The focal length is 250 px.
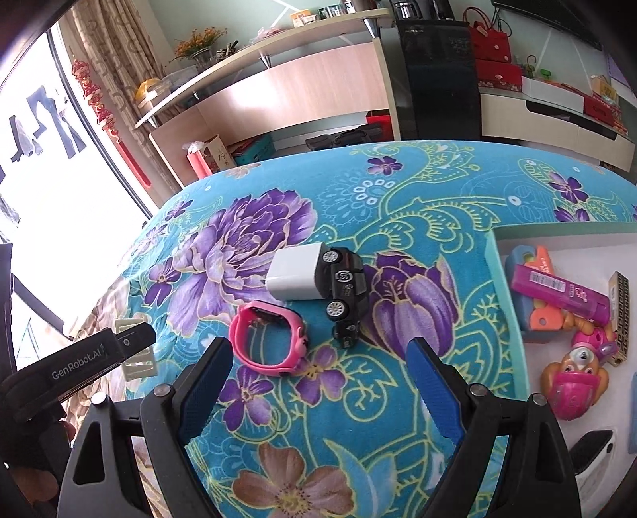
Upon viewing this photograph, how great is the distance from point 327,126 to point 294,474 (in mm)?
1672

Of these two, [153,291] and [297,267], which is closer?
[297,267]

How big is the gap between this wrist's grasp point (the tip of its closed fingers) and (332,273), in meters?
0.050

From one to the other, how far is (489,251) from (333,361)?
0.137 meters

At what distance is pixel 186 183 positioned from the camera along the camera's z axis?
125.5 cm

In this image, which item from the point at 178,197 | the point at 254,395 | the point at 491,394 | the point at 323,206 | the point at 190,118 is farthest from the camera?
the point at 190,118

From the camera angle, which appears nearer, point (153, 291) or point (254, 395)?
point (254, 395)

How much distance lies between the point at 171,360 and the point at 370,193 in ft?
0.850

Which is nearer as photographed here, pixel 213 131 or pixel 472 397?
pixel 472 397

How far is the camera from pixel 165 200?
50.26 inches

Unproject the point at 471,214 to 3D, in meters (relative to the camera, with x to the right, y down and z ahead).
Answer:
(0.142, -0.055, 0.188)

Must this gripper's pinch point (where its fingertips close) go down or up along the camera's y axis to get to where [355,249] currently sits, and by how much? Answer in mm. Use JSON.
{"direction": "up", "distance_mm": 58}

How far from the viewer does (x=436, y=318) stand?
0.149m

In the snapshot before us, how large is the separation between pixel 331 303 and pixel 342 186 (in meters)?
0.170

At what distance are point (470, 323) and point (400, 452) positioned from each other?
9.3cm

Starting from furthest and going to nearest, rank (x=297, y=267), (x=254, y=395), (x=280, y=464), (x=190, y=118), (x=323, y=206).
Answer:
(x=190, y=118) > (x=323, y=206) > (x=297, y=267) > (x=254, y=395) > (x=280, y=464)

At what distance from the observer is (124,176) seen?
105.6cm

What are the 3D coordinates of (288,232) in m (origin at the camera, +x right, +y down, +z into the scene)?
(-0.030, -0.043, 0.250)

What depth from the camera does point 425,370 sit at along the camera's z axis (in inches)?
3.54

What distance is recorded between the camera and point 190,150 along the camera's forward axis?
3.645 ft

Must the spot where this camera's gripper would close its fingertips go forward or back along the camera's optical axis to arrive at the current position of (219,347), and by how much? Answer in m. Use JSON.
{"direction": "back", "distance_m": 0.031}

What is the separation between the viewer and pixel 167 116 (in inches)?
43.10

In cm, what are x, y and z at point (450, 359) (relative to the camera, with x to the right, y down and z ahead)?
(8.2, 5.3, 12.8)

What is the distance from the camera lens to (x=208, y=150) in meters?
1.120

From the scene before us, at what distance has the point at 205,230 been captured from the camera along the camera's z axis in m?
0.306

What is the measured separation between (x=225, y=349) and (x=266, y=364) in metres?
0.067

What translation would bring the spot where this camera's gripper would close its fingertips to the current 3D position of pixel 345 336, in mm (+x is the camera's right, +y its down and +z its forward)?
(15, 0, 10)
